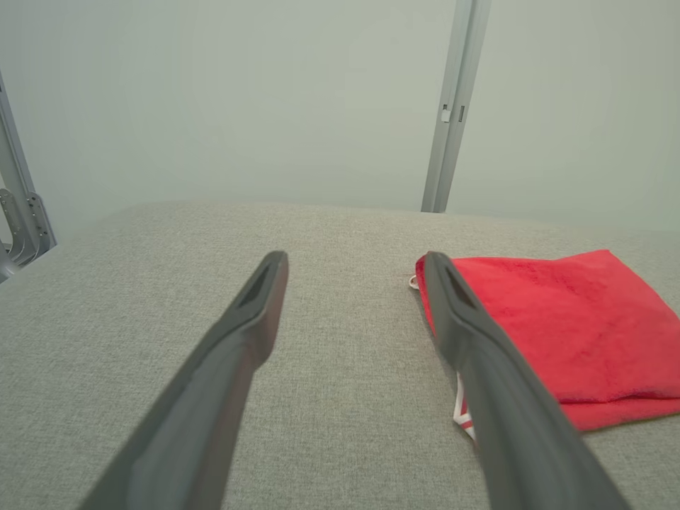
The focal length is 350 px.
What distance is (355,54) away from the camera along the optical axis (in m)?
0.707

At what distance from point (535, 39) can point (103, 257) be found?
867 millimetres

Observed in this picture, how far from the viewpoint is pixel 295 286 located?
1.114 ft

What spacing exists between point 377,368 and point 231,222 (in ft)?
0.972

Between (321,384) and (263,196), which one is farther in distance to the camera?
(263,196)

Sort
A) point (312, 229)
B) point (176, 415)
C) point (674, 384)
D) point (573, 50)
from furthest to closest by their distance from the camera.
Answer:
point (573, 50), point (312, 229), point (674, 384), point (176, 415)

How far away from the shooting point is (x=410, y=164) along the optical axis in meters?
0.819

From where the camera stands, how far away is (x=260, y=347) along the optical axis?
0.084 m

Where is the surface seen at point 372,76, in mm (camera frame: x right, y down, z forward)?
(69, -384, 727)

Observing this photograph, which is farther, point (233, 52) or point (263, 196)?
point (263, 196)

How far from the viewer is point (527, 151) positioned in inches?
31.69

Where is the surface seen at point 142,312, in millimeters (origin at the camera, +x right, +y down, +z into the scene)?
(-171, 50, 303)

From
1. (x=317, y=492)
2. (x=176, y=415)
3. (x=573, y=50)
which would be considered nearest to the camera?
(x=176, y=415)

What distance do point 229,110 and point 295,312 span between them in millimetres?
624

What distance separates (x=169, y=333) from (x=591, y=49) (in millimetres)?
934

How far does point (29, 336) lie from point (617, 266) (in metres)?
0.512

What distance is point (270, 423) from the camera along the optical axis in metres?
0.226

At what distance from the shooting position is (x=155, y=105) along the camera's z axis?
758 millimetres

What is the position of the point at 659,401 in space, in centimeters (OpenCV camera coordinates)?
(22.9, 10.6, 23.8)

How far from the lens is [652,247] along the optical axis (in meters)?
0.480

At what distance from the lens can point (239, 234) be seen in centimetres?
43.0

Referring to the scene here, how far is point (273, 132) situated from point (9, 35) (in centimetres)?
58.6

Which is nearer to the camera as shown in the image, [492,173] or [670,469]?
[670,469]
